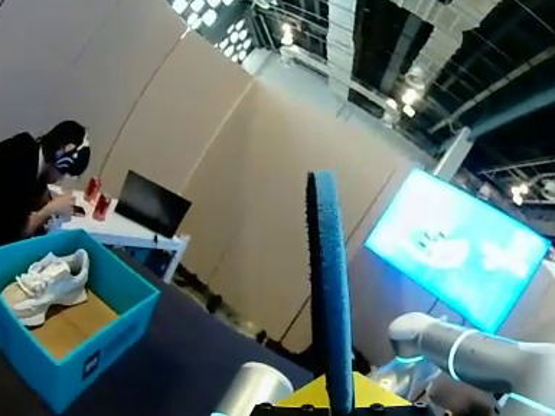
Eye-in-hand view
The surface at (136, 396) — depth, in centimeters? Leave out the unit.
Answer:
49.4
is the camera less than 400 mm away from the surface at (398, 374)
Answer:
No.
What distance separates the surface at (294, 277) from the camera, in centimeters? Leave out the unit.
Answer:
231.0
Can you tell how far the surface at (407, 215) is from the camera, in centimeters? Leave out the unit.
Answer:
180.9
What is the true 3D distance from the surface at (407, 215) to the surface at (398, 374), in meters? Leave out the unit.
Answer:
1.428
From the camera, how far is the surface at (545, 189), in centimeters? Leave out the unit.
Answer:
472.4
